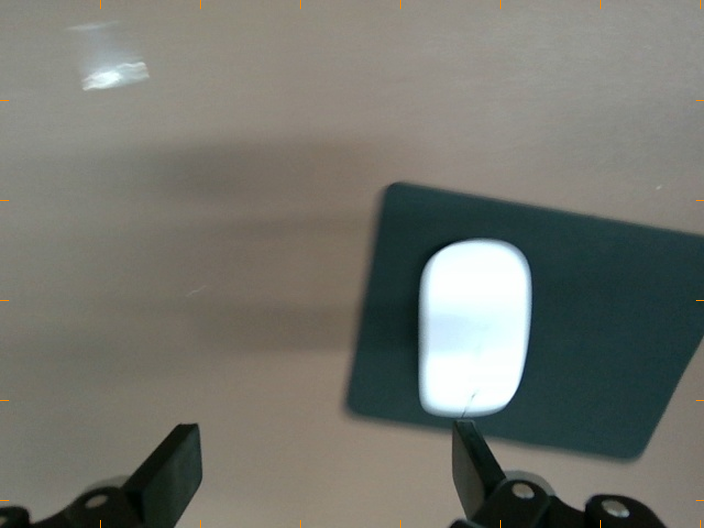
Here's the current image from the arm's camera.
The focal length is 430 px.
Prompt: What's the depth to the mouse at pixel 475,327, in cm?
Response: 24.3

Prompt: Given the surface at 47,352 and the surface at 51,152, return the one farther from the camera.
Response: surface at 47,352

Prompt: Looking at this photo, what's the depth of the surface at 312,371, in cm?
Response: 28.1

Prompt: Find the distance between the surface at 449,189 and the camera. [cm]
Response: 23.7

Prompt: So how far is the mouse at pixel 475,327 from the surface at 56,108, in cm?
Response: 26.2

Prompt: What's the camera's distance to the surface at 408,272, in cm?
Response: 25.5

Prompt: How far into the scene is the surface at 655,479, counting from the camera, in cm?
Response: 29.8

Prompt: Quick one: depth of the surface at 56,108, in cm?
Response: 23.1

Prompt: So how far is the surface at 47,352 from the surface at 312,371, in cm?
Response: 18.1

